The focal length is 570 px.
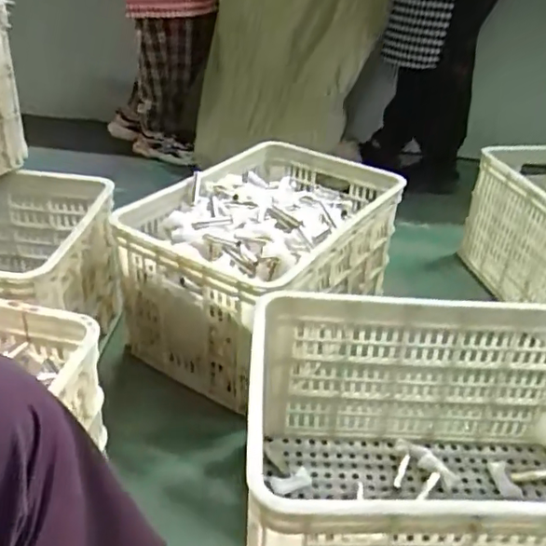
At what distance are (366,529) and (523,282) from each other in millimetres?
846

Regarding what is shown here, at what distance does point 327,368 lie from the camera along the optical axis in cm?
85.8

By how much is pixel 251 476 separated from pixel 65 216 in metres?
0.742

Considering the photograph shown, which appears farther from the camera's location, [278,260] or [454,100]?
[454,100]

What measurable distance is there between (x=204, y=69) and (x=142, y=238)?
973 millimetres

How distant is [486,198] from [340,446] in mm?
675

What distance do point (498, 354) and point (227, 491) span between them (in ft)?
1.472

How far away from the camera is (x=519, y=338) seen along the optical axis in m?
0.823

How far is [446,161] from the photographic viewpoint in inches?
73.50

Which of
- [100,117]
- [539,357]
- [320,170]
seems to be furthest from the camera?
[100,117]

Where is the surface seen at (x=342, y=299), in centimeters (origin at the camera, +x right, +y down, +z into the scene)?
(9.7, 3.7, 80.2)

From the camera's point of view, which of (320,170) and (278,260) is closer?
(278,260)

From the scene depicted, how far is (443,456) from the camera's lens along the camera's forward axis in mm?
905

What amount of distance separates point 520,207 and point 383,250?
0.994 feet

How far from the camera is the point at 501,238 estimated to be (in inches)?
49.85

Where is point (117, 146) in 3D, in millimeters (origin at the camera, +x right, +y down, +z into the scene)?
(-511, -416, 1882)

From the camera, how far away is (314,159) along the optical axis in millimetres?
1280

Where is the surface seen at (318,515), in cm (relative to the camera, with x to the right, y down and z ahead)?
(4.1, 22.3, 52.5)

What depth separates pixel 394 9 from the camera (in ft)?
4.853

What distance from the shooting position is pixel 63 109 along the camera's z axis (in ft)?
7.205

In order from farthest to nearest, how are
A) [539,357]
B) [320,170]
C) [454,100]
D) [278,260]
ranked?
[454,100], [320,170], [278,260], [539,357]

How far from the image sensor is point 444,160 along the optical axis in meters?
1.875

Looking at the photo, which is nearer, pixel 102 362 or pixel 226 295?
pixel 226 295
